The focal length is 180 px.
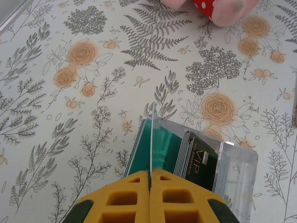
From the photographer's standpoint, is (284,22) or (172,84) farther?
(284,22)

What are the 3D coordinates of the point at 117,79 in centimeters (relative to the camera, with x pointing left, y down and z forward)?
(3.8, -4.1, 23.7)

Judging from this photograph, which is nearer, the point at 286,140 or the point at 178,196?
the point at 178,196

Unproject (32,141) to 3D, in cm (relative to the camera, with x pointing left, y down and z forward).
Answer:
(13.3, 3.5, 21.1)

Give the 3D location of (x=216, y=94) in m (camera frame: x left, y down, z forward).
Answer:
(-0.087, -0.022, 0.228)

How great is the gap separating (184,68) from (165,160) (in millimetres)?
139

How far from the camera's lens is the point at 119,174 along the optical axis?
7.75 inches

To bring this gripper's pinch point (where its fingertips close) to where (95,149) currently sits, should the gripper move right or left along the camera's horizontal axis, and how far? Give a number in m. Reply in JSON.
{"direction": "left", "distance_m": 0.060}

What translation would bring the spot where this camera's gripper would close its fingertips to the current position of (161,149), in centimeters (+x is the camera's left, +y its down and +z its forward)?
(-1.0, -0.5, 5.3)

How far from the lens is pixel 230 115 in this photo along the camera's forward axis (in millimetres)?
218

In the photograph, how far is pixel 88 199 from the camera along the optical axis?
65 millimetres

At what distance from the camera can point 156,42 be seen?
257 mm

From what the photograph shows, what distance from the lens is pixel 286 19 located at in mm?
268

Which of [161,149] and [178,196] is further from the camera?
[161,149]

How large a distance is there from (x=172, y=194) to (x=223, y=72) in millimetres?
207

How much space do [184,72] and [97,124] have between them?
12.9 cm

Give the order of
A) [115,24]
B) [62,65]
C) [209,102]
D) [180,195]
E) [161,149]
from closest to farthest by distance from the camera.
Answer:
[180,195]
[161,149]
[209,102]
[62,65]
[115,24]

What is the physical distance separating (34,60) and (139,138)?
0.208 meters

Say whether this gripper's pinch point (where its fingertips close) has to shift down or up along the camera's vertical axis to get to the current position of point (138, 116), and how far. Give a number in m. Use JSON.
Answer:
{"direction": "up", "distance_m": 0.029}

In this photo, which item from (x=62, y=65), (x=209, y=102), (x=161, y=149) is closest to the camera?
(x=161, y=149)

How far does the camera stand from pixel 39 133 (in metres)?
0.214

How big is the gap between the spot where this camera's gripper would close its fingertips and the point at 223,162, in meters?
0.080

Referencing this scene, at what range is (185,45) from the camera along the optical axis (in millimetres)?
254

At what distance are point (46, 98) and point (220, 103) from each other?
21.8cm

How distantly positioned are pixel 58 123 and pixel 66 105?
0.025m

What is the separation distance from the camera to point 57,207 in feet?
0.612

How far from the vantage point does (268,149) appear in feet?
0.666
